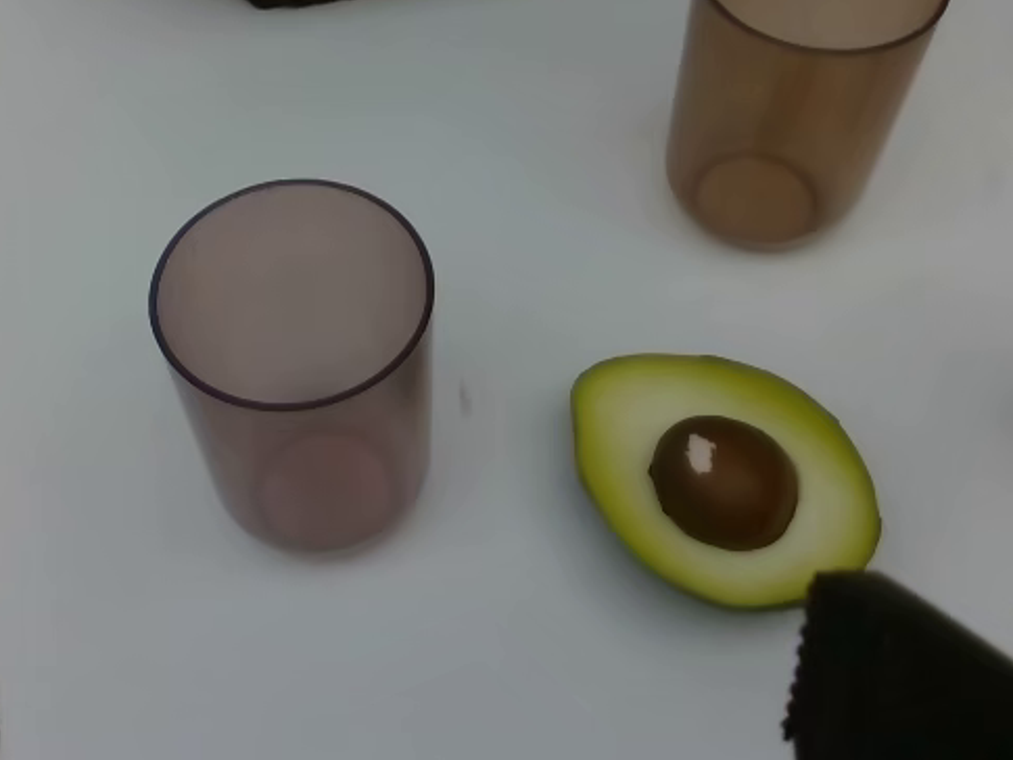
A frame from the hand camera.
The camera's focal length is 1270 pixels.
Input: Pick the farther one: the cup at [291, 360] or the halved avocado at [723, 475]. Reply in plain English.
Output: Comparing the halved avocado at [723, 475] and the cup at [291, 360], the more distant object is the cup.
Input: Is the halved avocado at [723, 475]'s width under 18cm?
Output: Yes.
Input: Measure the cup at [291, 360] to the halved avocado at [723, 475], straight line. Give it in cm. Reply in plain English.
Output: Straight-line distance, the cup at [291, 360] to the halved avocado at [723, 475]: 13.3cm.
